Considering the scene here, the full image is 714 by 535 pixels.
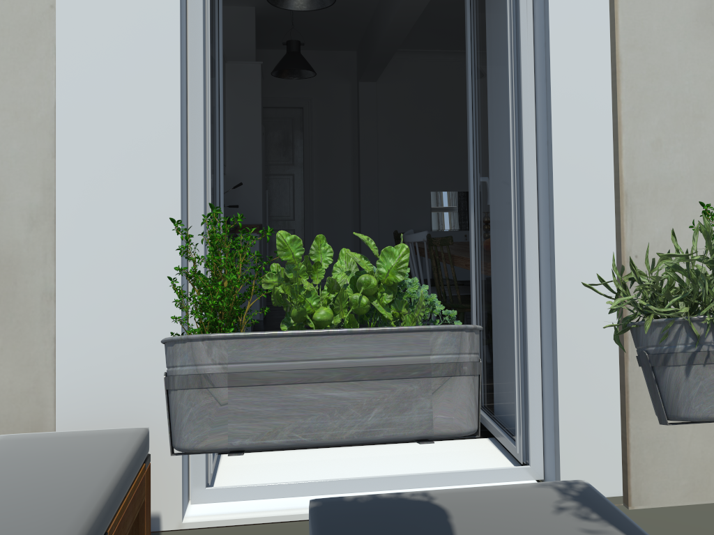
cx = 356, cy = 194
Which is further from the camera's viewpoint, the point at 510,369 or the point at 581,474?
the point at 510,369

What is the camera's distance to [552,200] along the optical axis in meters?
2.05

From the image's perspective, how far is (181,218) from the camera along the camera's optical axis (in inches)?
75.1

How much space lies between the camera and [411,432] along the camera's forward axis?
34.0 inches

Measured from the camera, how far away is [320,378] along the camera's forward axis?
2.81 ft

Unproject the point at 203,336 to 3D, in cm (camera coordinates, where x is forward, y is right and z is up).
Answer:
(85, -21, -20)

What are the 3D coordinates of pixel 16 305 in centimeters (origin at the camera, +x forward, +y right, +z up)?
(174, -96, -32)

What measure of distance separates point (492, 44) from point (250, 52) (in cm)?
757

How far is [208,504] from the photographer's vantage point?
6.50 ft

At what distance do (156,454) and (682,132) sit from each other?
195 cm

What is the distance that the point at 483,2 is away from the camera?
12320 mm

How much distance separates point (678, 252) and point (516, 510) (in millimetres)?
577

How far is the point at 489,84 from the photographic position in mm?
12399

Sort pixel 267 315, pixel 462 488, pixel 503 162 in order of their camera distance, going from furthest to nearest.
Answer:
pixel 503 162 → pixel 267 315 → pixel 462 488

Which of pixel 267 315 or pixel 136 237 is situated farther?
pixel 267 315

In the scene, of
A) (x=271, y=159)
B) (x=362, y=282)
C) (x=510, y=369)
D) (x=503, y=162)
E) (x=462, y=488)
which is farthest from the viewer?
(x=503, y=162)

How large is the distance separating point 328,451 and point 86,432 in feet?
3.44

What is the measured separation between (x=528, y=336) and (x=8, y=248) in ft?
5.49

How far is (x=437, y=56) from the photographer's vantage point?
819cm

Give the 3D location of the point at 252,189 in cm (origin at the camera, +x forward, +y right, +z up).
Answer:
(561, -95, 5)

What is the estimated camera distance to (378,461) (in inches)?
90.8

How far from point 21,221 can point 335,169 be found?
247 inches

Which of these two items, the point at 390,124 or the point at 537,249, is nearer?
the point at 537,249
